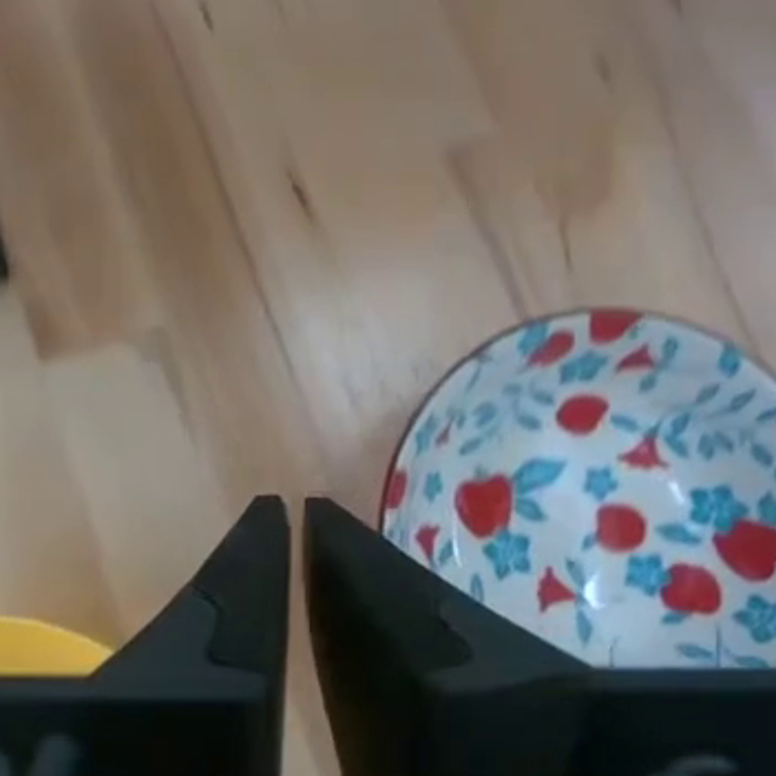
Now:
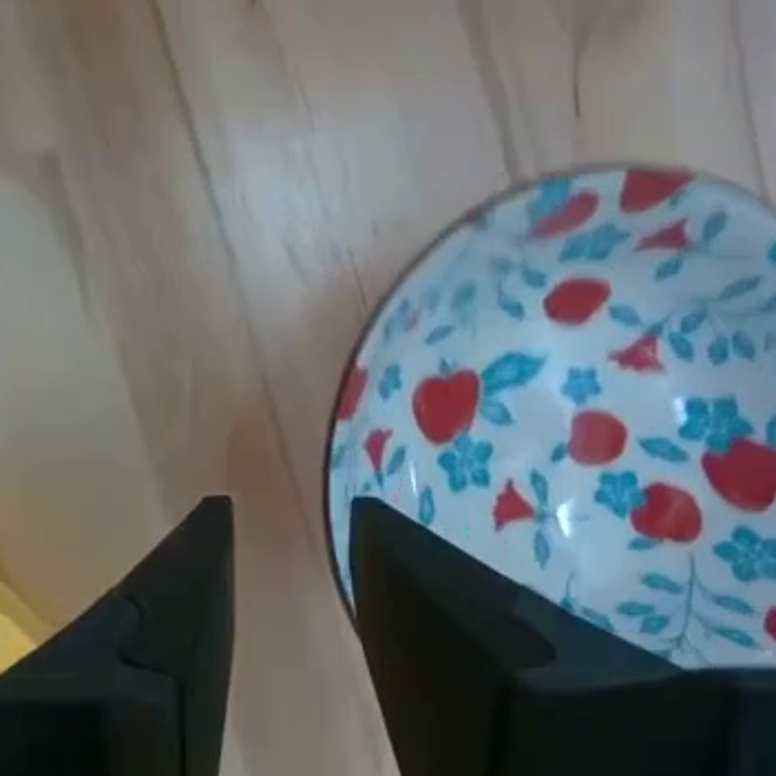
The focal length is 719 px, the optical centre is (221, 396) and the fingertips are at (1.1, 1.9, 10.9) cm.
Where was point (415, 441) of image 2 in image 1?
[461, 535]
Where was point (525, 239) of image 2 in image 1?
[524, 368]
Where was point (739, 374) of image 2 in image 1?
[726, 465]
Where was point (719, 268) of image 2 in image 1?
[686, 380]
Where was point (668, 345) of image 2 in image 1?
[666, 445]
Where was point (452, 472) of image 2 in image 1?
[496, 561]
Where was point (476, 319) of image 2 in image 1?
[501, 432]
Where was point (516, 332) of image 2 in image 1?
[537, 442]
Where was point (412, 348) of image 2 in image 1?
[448, 457]
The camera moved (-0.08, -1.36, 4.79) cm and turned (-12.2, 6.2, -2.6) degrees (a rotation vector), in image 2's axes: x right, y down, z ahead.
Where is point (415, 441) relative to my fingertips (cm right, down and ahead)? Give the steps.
Match in image 1: (461, 535)
Lens distortion: small
Without the rotation = (461, 535) rotated by (12.2, -6.2, 2.6) degrees = (371, 387)
Shift in y = 387 − 441 = -54 px
Pixels from centre = 387 − 396 = -9 px
Depth = (focal length × move down − pixels from centre × move ahead) / shift = (719 × (-1.36) − (-9) × 4.79) / (-54) = (-977.84 − (-43.11)) / (-54) = -934.73 / (-54) = 17.3 cm
Right of the camera = (x − centre x) × depth / focal length = (415 − 221) × 17.3 / 719 = 4.7 cm
Down from the camera = (y − centre y) × depth / focal length = (441 − 396) × 17.3 / 719 = 1.1 cm
Offset = (right, down, depth) − fingertips = (4.7, 1.1, 17.3) − (1.1, 1.9, 10.9) = (3.6, -0.8, 6.4) cm
Between the fingers? no
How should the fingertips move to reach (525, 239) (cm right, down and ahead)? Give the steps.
Match in image 1: (524, 368)
Lens distortion: small
Without the rotation = (524, 368) rotated by (12.2, -6.2, 2.6) degrees = (448, 227)
Shift in x = 448 − 525 = -77 px
Pixels from centre = 448 − 221 = 227 px
Depth = (focal length × move right − pixels from centre × move ahead) / shift = (719 × (-0.08) − 227 × 4.79) / (-77) = (-57.52 − 1087.33) / (-77) = -1144.85 / (-77) = 14.9 cm
Right of the camera = (x − centre x) × depth / focal length = (525 − 221) × 14.9 / 719 = 6.3 cm
Down from the camera = (y − centre y) × depth / focal length = (239 − 396) × 14.9 / 719 = -3.3 cm
Offset = (right, down, depth) − fingertips = (6.3, -3.3, 14.9) − (1.1, 1.9, 10.9) = (5.2, -5.2, 4.0) cm
Between the fingers? no
